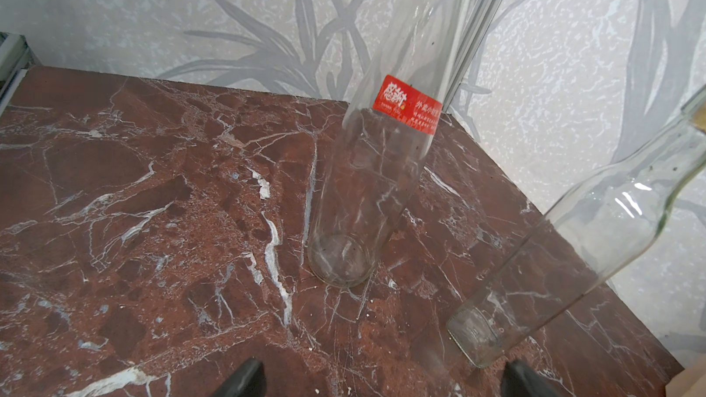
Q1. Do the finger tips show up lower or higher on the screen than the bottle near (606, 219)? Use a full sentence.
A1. In the image, the finger tips appear lower than the bottle near (606, 219).

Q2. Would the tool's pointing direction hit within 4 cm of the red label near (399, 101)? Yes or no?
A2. no

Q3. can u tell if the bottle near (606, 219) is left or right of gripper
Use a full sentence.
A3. To line up with the bottle near (606, 219), the gripper must shift right.

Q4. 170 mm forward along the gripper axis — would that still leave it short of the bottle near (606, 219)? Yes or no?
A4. no

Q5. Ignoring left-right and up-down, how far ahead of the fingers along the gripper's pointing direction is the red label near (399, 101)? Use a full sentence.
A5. Looking down the gripper's axis, the fingertips are behind the red label near (399, 101) by 4.9 in.

